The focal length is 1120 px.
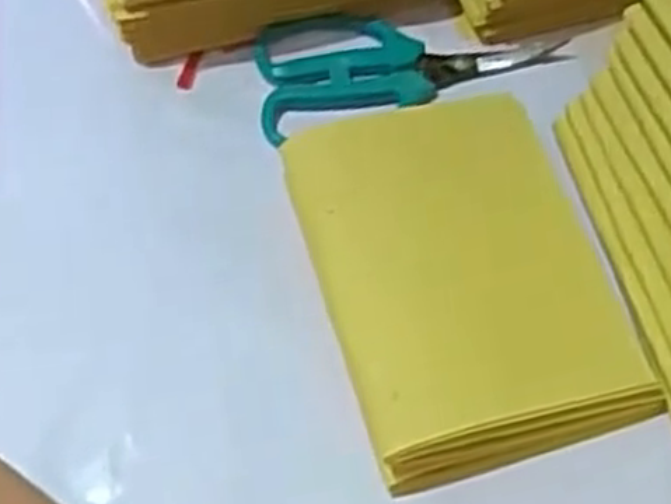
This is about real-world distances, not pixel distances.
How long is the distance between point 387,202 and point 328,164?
1.27 inches

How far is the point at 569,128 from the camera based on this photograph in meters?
0.527

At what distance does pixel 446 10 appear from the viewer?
586mm

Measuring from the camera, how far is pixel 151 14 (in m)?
0.545

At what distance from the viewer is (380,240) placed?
18.96 inches

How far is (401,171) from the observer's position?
1.647 feet

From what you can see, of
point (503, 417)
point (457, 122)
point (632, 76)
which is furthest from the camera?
point (457, 122)

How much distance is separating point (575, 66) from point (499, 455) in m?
0.217

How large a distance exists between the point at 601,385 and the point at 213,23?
0.868 feet

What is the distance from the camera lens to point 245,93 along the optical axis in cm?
55.7

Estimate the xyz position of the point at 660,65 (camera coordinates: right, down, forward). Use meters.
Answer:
(0.132, -0.076, 0.450)

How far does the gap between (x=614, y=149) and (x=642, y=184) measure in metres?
0.026

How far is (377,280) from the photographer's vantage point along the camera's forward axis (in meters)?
0.466

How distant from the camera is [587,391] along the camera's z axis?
43.2 cm

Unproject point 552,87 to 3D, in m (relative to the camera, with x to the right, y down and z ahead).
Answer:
(0.109, -0.083, 0.558)

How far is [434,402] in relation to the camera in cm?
43.1

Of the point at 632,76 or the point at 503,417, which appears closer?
the point at 503,417

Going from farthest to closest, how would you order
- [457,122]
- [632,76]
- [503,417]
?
1. [457,122]
2. [632,76]
3. [503,417]

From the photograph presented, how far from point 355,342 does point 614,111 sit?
15.5 cm

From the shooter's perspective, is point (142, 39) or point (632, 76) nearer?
point (632, 76)

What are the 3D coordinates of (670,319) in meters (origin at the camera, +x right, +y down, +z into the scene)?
(0.132, 0.027, 0.444)

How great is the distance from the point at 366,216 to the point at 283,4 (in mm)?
136

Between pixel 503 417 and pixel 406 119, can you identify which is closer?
pixel 503 417
